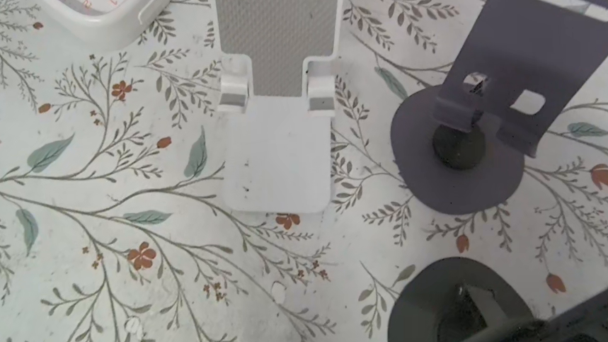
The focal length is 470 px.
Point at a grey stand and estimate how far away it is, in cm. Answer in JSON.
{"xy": [555, 46], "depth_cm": 21.4}
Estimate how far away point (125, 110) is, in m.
0.313
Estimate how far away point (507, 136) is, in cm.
24.7
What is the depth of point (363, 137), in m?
0.306
